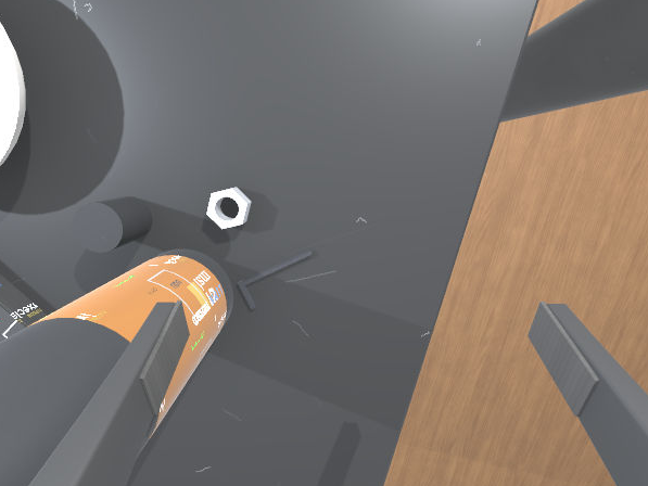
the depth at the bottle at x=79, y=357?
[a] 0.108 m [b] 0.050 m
a
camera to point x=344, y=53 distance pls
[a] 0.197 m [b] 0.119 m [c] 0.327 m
a
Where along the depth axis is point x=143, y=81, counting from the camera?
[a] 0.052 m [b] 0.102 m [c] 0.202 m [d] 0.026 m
c
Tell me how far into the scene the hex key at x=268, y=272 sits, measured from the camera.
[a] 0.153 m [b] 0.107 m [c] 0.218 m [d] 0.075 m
c
